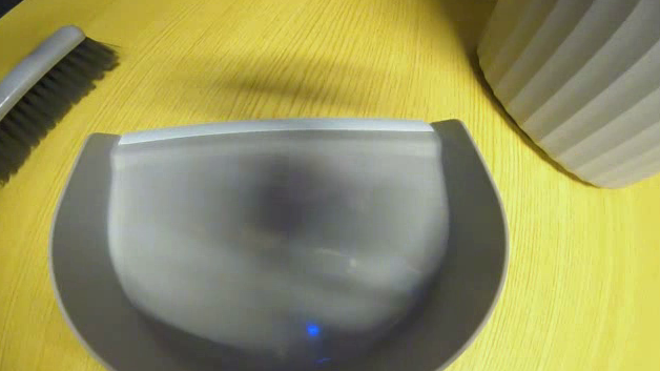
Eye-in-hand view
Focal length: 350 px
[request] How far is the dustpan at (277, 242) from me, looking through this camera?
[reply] Roughly 15.8 centimeters from the viewpoint.
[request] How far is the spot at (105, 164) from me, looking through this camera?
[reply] Roughly 15.3 centimeters from the viewpoint.
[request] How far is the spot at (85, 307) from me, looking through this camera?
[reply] Roughly 10.2 centimeters from the viewpoint.
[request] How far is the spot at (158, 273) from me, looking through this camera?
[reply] Roughly 14.2 centimeters from the viewpoint.
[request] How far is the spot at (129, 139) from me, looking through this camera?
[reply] Roughly 16.2 centimeters from the viewpoint.
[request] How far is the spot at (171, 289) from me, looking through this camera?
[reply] Roughly 14.0 centimeters from the viewpoint.
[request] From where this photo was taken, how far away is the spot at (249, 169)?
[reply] 16.7 centimeters or so.
